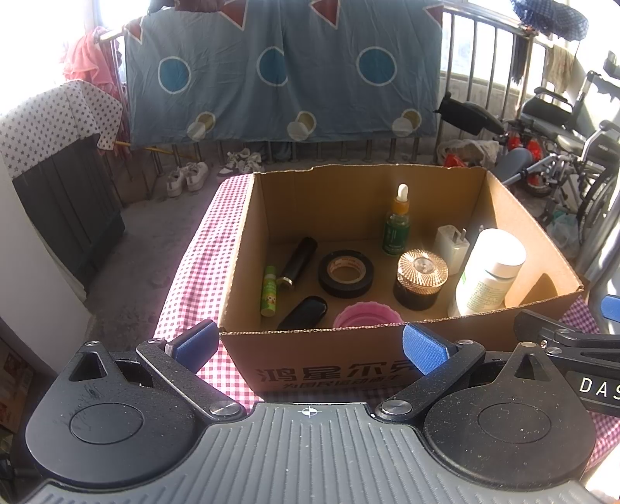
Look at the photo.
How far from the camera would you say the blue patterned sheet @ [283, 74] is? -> 1201 millimeters
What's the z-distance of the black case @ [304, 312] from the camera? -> 278 millimeters
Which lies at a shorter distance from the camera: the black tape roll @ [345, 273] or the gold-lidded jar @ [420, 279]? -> the gold-lidded jar
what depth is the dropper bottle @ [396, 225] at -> 317 millimeters
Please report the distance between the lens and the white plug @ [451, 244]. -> 292 millimeters
